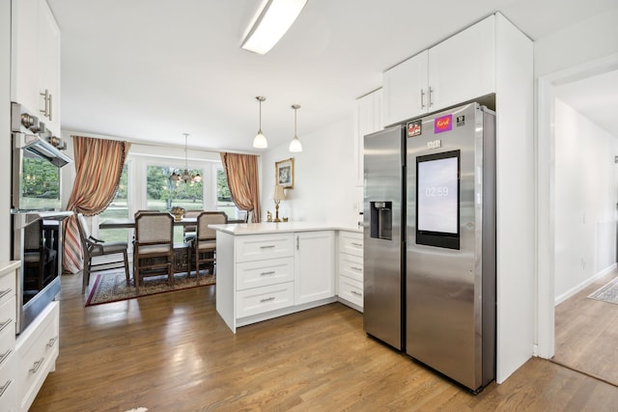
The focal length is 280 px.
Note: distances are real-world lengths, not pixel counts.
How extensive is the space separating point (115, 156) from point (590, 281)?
25.3 ft

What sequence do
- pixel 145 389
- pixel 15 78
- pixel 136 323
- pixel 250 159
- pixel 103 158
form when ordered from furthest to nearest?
1. pixel 250 159
2. pixel 103 158
3. pixel 136 323
4. pixel 145 389
5. pixel 15 78

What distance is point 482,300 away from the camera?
1.71 metres

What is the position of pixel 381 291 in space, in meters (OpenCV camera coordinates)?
(0.59, 0.70, 2.28)

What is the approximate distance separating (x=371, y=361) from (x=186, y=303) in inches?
86.6

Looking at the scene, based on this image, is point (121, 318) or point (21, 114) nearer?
point (21, 114)

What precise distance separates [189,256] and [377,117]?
3.33m

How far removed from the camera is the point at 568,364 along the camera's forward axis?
2.00m

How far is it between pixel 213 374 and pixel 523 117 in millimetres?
2835

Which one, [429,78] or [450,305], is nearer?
[450,305]

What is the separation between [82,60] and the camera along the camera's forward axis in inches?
95.7

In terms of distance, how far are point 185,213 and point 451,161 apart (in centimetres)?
503

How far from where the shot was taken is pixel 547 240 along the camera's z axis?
6.76 ft

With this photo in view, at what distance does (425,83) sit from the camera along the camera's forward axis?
2156mm

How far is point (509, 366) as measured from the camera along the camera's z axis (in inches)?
74.2

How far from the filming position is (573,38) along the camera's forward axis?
1.93 m

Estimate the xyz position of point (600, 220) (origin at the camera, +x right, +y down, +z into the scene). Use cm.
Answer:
(433, 22, 415)

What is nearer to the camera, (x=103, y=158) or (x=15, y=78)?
(x=15, y=78)

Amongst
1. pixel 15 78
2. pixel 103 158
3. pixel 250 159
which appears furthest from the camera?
pixel 250 159

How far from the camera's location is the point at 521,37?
1979mm

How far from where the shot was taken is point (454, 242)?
5.85ft

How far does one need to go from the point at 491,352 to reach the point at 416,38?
223 centimetres

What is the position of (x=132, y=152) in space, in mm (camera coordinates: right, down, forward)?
(-3393, -1022, 5375)
